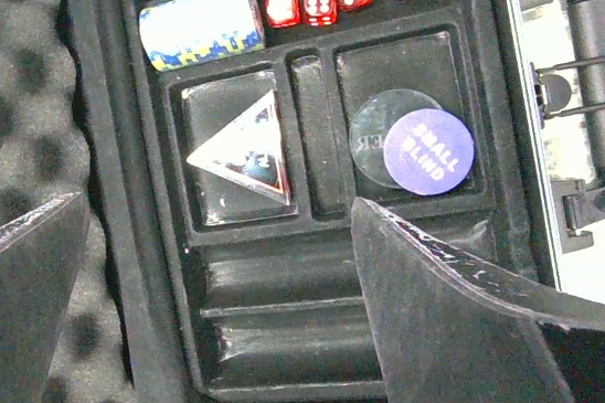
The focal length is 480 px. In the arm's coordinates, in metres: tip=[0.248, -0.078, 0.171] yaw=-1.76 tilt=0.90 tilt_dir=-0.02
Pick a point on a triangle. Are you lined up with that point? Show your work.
Triangle: pixel (240, 156)
Where the gripper would land, going straight down: (277, 180)
Offset right in the picture ≈ -0.023 m
Offset up in the picture ≈ 0.015 m
Picture right, in the arm's axes = (cos(yaw), sin(yaw)) = (cos(-1.76), sin(-1.76)) = (-0.188, -0.982)
Picture up, in the arm's axes = (-sin(yaw), cos(yaw)) = (0.982, -0.188)
Move = offset right × picture right + offset up × picture up = -0.023 × (-0.188, -0.982) + 0.015 × (0.982, -0.188) = (0.019, 0.020) m
Target = tip + move = (0.248, -0.078) + (0.019, 0.020) = (0.267, -0.058) m
Distance to move = √(0.019² + 0.020²) = 0.028 m
Lined up (within 0.02 m)? 0.028 ≥ 0.02, so no
